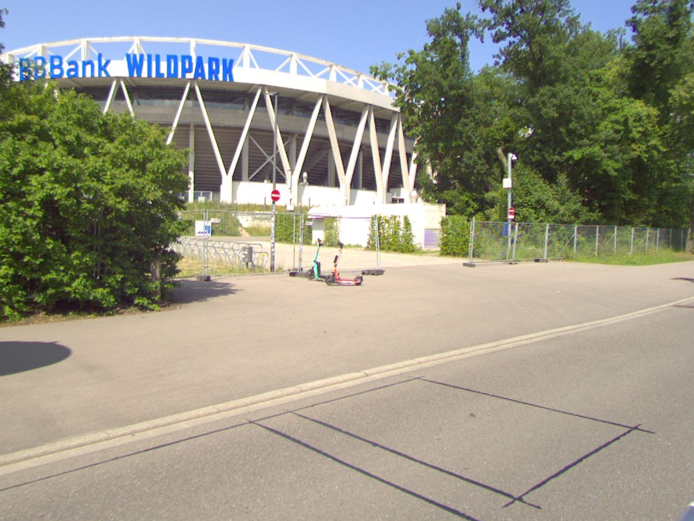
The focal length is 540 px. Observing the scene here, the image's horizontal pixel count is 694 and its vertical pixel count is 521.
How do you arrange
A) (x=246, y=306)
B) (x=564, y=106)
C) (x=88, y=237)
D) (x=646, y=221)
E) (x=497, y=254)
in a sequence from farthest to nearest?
(x=646, y=221), (x=564, y=106), (x=497, y=254), (x=246, y=306), (x=88, y=237)

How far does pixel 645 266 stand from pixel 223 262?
20640 mm

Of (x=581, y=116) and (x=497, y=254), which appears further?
(x=581, y=116)

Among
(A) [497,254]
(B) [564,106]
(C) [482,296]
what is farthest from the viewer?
(B) [564,106]

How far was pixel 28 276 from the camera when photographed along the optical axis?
27.0ft

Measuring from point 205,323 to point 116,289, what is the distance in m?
1.97

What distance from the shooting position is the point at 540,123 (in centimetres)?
3714

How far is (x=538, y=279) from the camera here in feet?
65.7

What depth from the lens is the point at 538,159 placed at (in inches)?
1619

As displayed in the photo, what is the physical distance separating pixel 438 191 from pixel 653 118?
53.1 feet

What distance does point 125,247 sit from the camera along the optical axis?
9.67 metres

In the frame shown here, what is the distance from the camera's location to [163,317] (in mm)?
9077

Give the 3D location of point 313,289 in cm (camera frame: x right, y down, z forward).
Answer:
(-90, 72, 1424)

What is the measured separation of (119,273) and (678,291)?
16363mm

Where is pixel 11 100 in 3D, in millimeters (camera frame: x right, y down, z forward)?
(-5583, -2556, 8272)

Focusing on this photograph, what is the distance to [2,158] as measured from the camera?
785 centimetres

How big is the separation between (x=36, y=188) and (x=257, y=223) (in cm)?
5544

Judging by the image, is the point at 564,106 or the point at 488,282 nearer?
the point at 488,282

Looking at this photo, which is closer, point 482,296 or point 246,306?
point 246,306

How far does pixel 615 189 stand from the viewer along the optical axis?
150 ft

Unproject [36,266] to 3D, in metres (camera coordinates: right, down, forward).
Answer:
(-5.06, 0.10, 8.25)

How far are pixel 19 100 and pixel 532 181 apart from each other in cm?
3188

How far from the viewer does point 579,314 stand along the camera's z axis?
1196 centimetres
